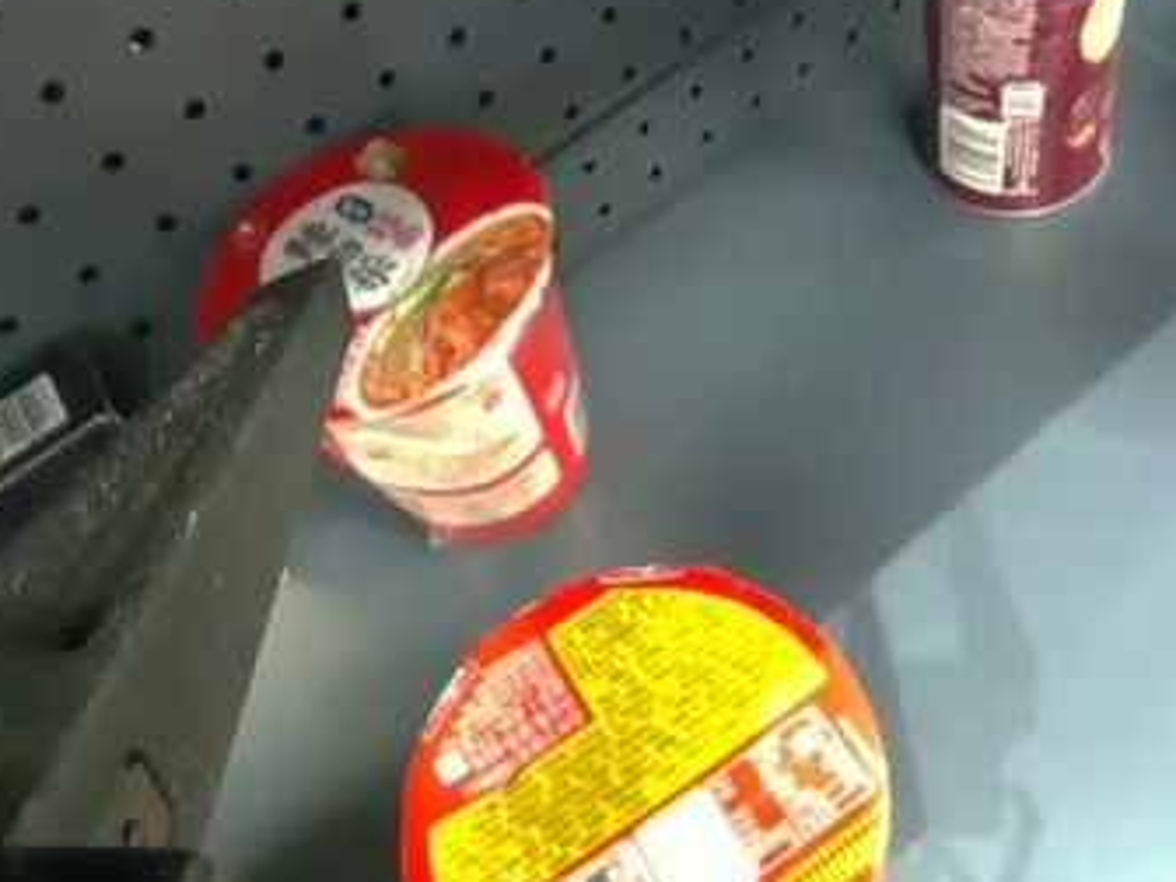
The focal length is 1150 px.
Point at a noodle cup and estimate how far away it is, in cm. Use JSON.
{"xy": [411, 204], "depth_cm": 30.7}
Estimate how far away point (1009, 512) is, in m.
0.341
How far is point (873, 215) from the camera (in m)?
0.412
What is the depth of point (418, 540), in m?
0.369
